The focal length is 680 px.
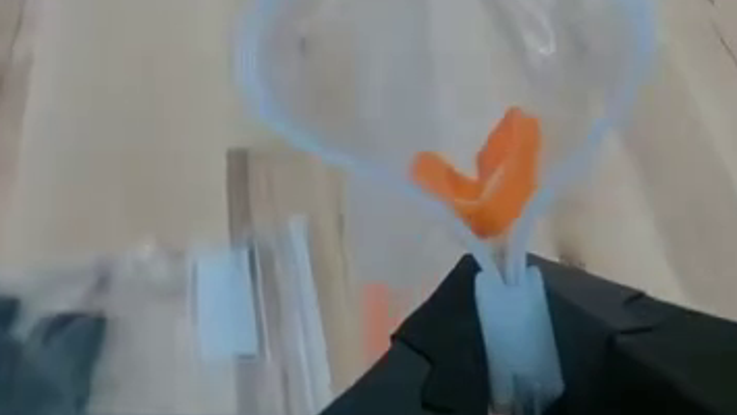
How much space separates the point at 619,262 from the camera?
10.54 inches

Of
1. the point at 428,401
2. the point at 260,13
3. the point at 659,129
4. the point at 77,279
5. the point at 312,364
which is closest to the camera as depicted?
the point at 428,401

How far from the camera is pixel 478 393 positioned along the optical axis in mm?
64

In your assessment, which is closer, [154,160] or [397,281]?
[397,281]

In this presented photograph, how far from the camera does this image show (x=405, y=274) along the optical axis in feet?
0.883

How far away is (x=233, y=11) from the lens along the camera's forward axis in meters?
0.344

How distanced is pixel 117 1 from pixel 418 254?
0.686ft

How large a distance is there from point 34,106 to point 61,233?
0.235ft

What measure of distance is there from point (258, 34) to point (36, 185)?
0.389 feet

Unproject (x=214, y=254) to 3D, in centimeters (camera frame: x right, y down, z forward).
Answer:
(-6.1, 1.8, 27.8)

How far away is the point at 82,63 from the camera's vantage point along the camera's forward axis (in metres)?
0.330

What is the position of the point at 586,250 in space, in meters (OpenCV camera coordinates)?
(0.090, 0.017, 0.272)

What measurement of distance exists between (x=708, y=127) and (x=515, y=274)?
0.826 ft

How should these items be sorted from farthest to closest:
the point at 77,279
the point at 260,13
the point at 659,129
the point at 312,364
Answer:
the point at 260,13 → the point at 659,129 → the point at 77,279 → the point at 312,364

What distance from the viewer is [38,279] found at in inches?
10.84

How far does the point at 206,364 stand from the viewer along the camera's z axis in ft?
0.840

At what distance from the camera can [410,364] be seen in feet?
0.229

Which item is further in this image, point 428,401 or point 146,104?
point 146,104

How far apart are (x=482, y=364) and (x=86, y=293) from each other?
9.27 inches

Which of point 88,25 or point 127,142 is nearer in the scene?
point 127,142

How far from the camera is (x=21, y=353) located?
0.260m

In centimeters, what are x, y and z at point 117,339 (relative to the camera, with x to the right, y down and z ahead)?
(-9.3, 4.9, 26.2)

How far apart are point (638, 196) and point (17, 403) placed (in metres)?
0.252
